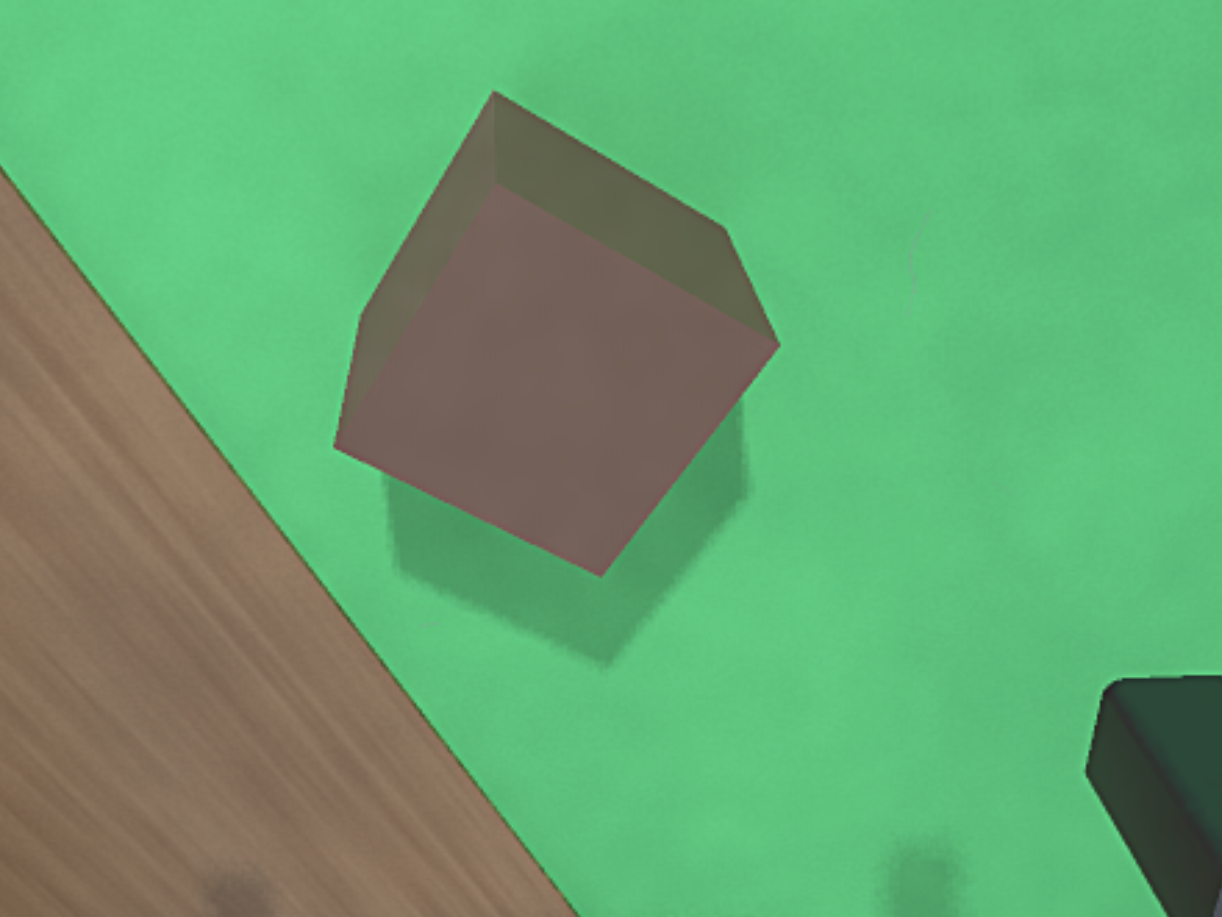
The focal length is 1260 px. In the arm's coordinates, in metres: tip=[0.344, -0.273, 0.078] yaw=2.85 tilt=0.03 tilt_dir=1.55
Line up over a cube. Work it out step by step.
Cube: pixel (551, 340)
Where the gripper would land: (523, 462)
Offset right in the image: about 0.003 m
Offset up in the image: about 0.014 m
Image right, in the arm's axes = (cos(yaw), sin(yaw)) = (cos(2.85), sin(2.85)) = (-0.958, 0.287)
Image up, in the arm's axes = (-sin(yaw), cos(yaw)) = (-0.287, -0.958)
Move = offset right * image right + offset up * image up = 0.003 * (-0.958, 0.287) + 0.014 * (-0.287, -0.958) = (-0.007, -0.013) m
Target = tip + move = (0.344, -0.273) + (-0.007, -0.013) = (0.337, -0.286) m
Length of the move = sqrt((-0.007)^2 + (-0.013)^2) = 0.015 m
Lined up already (within 0.02 m)? 0.015 < 0.02, so yes
